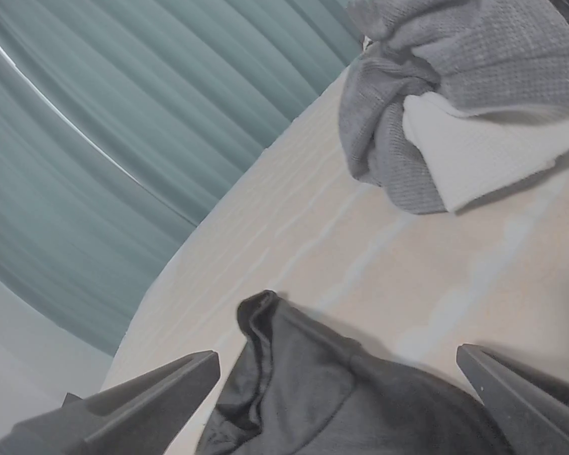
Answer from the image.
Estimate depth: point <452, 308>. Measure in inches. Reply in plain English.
Its depth is about 4.2 inches.

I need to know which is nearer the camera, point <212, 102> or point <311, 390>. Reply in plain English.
Point <311, 390>, it seems.

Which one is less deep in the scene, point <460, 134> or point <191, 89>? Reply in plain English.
The closer one is point <460, 134>.

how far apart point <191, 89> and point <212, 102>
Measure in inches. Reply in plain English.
4.9 inches

